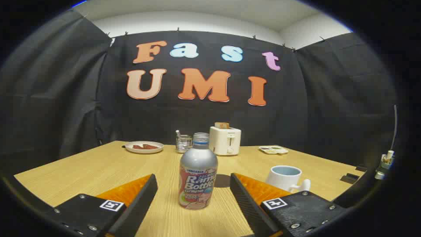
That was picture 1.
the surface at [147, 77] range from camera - 827 millimeters.
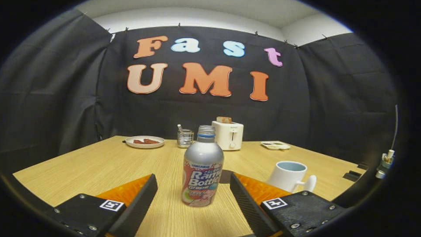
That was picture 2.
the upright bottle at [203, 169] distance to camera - 184 millimeters.
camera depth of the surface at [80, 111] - 647 millimeters.
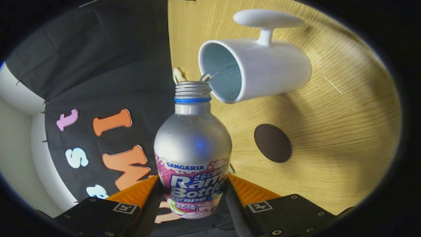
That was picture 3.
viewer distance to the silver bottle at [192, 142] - 90 millimeters.
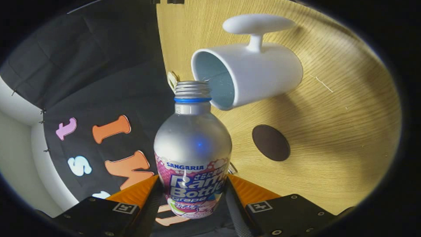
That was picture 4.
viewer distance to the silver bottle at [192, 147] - 89 millimeters.
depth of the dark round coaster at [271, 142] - 205 millimeters.
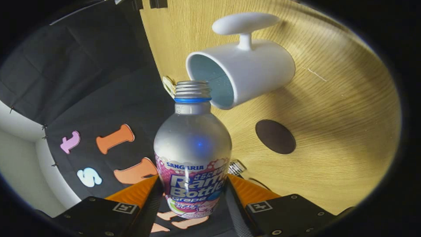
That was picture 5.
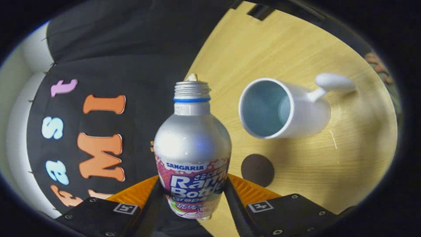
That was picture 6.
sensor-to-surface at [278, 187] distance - 164 millimeters.
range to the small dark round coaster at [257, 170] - 208 millimeters.
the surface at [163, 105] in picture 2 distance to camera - 807 millimeters.
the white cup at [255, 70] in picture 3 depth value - 79 millimeters.
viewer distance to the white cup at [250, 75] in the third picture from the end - 89 millimeters.
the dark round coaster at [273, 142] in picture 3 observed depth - 194 millimeters.
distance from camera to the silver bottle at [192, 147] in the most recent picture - 88 millimeters.
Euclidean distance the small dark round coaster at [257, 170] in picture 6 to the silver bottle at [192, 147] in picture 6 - 165 millimeters.
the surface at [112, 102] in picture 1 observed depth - 788 millimeters.
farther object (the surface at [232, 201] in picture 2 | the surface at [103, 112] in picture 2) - The surface at [103, 112] in picture 2.
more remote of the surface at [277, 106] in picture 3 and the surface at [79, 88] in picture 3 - The surface at [79, 88] in picture 3.
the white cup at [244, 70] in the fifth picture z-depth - 92 millimeters.
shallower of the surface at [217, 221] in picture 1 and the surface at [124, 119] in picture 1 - The surface at [217, 221] in picture 1.
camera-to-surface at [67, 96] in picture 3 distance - 483 millimeters.
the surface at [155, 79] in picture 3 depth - 634 millimeters.
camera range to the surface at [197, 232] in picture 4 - 592 millimeters.
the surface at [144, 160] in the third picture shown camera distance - 591 millimeters.
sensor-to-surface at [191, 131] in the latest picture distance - 92 millimeters.
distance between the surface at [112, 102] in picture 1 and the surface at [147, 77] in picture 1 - 305 millimeters.
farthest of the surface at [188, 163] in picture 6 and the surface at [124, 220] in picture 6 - The surface at [188, 163] in picture 6.
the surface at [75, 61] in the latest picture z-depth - 451 millimeters.
